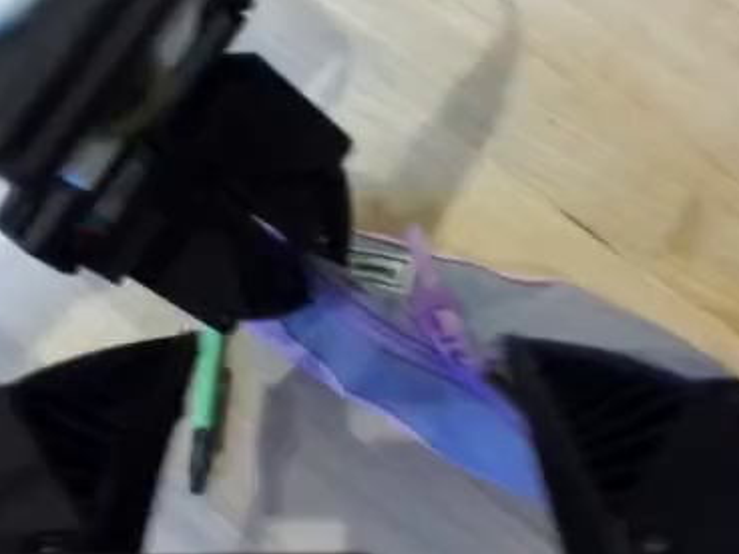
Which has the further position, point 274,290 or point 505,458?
point 505,458

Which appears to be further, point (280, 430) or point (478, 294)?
point (280, 430)

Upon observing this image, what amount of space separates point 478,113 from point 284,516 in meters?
0.23

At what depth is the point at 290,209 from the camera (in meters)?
0.27

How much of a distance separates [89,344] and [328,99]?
0.18 m

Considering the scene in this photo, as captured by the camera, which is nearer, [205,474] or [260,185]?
[260,185]

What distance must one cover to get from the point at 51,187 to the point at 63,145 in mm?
57

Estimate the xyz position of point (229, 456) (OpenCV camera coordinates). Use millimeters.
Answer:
(-72, 92, 374)

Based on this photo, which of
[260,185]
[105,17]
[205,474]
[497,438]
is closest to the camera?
[105,17]

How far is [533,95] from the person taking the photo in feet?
1.26

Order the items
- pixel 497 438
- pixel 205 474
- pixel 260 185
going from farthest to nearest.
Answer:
pixel 205 474
pixel 497 438
pixel 260 185

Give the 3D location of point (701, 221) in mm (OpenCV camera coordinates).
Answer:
(165, -27, 371)

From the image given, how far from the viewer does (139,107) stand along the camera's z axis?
0.21 metres

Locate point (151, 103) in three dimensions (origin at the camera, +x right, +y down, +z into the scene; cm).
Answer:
(-6.4, -5.1, 21.3)

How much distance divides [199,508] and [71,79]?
272 millimetres

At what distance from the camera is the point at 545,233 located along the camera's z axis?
1.233 ft

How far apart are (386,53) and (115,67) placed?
257mm

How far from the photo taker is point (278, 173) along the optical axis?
10.21 inches

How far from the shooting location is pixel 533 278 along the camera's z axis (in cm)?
37.2

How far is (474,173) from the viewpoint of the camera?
382 millimetres

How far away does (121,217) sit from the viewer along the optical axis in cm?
21.4

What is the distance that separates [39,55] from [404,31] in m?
0.27

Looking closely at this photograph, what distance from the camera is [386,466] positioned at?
368mm
